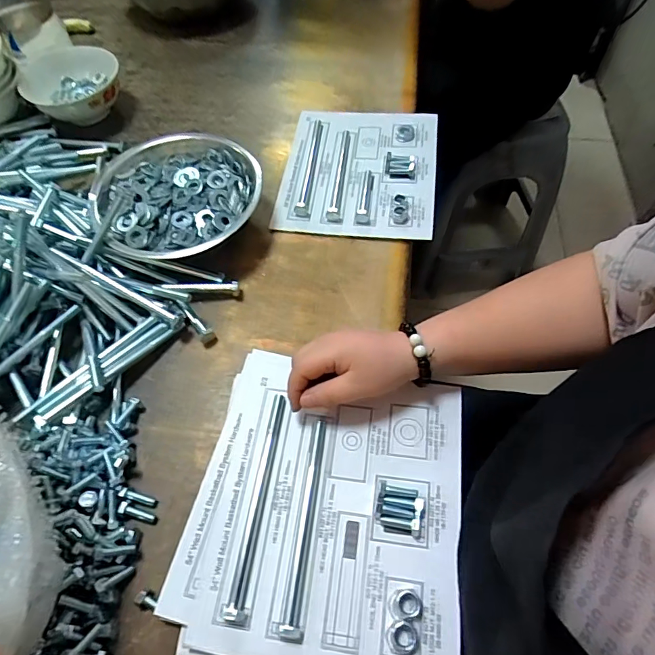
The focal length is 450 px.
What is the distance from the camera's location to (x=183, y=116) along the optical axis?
2.133 feet

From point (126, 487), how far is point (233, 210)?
297 mm

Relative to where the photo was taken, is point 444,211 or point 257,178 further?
point 444,211

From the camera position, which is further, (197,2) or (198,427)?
(197,2)

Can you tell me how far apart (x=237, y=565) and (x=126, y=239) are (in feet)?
1.087

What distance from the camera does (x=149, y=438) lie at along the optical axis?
16.34 inches

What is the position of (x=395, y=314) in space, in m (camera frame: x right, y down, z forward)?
(0.071, -0.014, 0.470)

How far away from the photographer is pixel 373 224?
527 mm

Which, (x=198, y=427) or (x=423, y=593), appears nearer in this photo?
(x=423, y=593)

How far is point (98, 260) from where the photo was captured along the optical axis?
0.484 m

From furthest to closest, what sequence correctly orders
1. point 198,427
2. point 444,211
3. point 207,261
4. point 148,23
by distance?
point 444,211, point 148,23, point 207,261, point 198,427

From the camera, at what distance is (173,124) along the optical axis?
645 millimetres

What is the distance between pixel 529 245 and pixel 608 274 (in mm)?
970

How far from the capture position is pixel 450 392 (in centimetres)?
40.1

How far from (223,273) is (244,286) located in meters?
0.027

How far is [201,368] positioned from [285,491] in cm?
15.4

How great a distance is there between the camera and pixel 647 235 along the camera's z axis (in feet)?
1.013

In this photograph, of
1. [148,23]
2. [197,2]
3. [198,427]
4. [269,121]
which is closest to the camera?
[198,427]

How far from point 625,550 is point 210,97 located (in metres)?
0.722

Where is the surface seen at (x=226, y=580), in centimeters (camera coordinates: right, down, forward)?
(-7.6, 18.9, 33.7)

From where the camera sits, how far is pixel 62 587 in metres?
0.319

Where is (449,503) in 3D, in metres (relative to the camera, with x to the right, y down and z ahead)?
(0.096, 0.138, 0.354)

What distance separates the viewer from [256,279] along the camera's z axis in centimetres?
50.2
